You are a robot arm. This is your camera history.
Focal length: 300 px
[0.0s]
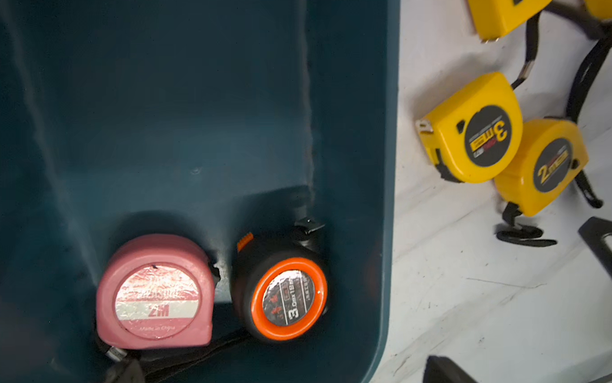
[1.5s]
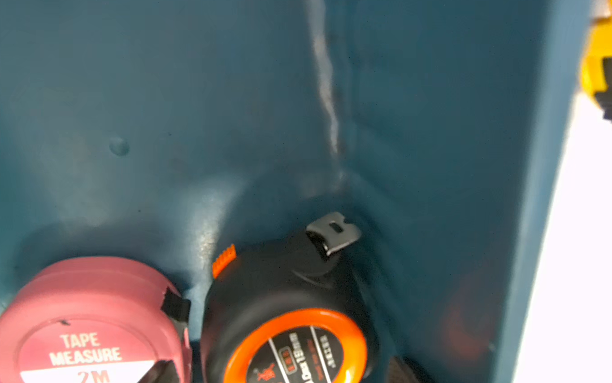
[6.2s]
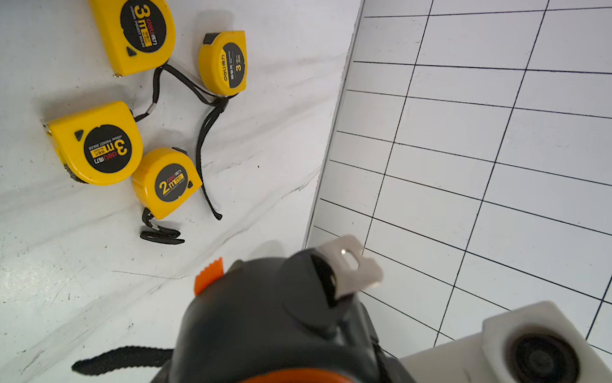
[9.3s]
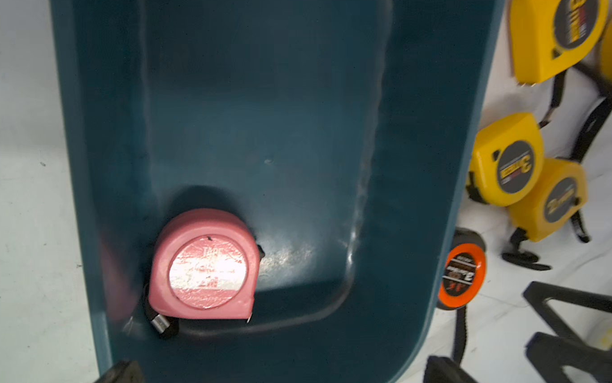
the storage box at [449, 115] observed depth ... 6.1 in
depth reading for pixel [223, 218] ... 6.3 in
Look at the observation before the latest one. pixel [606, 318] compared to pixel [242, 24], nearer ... pixel [242, 24]
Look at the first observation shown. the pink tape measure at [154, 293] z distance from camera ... 5.7 in
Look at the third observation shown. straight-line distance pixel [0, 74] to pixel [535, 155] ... 24.9 in
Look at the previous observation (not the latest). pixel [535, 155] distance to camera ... 19.9 in
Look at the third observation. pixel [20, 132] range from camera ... 7.4 in
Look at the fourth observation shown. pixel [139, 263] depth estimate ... 6.0 in
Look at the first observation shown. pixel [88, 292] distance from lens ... 5.9 in
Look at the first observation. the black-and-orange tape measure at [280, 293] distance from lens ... 6.0 in
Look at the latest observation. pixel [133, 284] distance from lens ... 5.6 in
